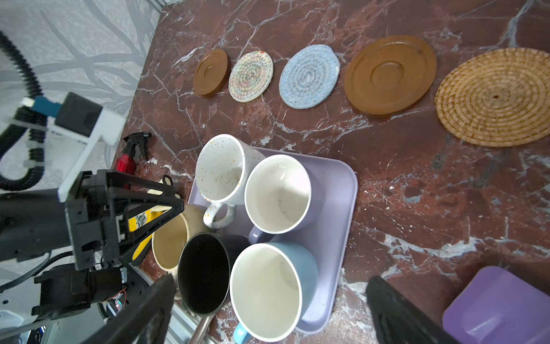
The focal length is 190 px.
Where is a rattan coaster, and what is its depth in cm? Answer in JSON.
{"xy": [493, 95], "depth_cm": 21.4}
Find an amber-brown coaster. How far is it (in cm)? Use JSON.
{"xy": [390, 74], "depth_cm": 26.7}
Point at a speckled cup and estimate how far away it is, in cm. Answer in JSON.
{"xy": [228, 159], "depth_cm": 32.8}
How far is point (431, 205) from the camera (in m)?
0.227
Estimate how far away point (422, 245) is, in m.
0.224
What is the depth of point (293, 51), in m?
0.362
